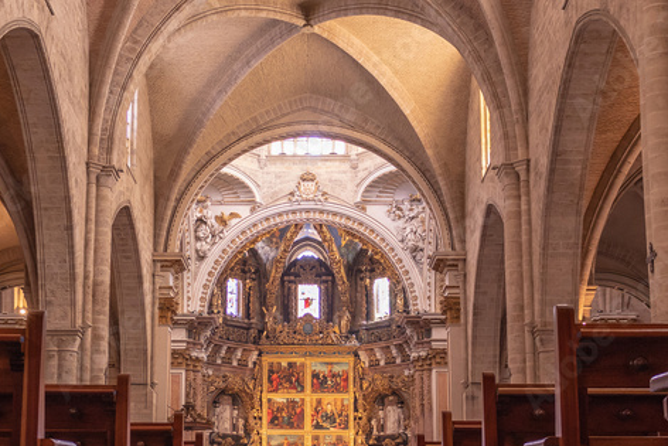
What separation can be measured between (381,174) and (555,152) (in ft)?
46.7

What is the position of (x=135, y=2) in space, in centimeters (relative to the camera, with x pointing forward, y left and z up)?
(1542, 278, 307)

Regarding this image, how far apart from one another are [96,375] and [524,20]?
25.7 feet

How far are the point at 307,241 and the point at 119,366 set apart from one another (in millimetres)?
10004

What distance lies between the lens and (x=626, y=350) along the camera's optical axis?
5.80 meters

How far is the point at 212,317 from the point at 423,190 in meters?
7.92

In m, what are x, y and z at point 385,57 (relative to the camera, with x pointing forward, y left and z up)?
(21.24, -0.96, 3.13)

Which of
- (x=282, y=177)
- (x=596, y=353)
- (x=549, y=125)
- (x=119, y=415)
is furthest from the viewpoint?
(x=282, y=177)

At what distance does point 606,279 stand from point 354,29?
7.77 meters

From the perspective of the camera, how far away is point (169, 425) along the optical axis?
10.3 metres

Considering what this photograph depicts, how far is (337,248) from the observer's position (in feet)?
101

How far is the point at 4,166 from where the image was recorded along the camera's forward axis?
1694 cm

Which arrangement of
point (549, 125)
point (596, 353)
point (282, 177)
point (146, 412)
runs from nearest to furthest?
point (596, 353) < point (549, 125) < point (146, 412) < point (282, 177)

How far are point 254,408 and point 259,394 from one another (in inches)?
17.7

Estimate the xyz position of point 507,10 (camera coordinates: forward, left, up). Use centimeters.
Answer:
(1587, -242, 296)

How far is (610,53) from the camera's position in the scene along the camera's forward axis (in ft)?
43.3

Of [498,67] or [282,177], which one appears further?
[282,177]

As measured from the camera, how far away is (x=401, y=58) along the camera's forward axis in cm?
2124

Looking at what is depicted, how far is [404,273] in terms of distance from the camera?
27.9 meters

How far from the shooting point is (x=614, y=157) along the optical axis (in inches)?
650

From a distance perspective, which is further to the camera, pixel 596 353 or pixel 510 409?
pixel 510 409

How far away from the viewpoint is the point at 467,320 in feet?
68.6

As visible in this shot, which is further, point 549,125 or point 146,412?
point 146,412
